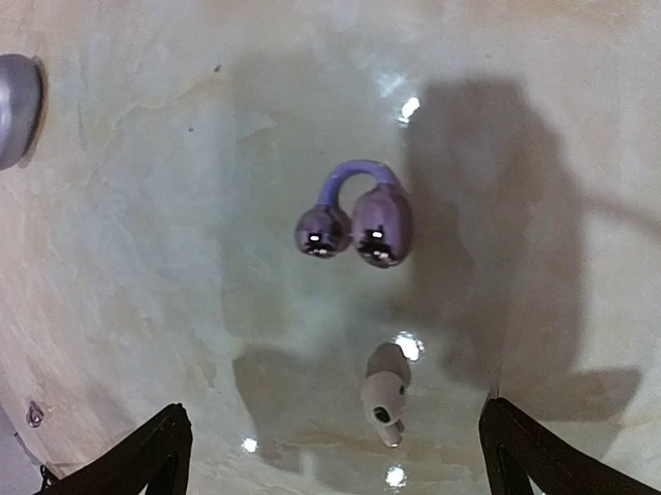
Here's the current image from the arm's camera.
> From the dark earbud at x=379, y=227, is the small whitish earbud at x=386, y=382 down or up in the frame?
Down.
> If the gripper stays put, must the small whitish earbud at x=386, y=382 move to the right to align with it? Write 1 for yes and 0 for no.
0
